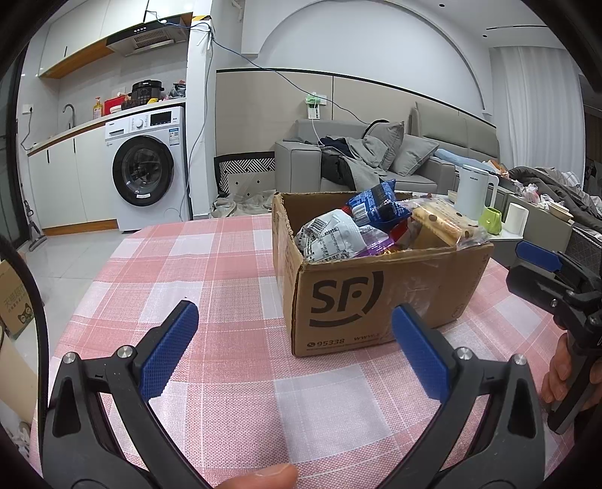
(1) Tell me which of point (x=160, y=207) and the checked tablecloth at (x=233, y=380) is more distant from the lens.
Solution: point (x=160, y=207)
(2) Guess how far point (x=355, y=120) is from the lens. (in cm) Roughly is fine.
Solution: 224
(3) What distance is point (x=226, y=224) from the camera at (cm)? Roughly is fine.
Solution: 49
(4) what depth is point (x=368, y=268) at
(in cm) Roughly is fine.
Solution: 15
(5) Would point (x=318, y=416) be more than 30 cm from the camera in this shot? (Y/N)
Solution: N.
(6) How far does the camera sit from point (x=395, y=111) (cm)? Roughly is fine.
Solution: 226
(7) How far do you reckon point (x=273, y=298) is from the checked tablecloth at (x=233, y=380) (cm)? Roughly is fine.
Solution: 12
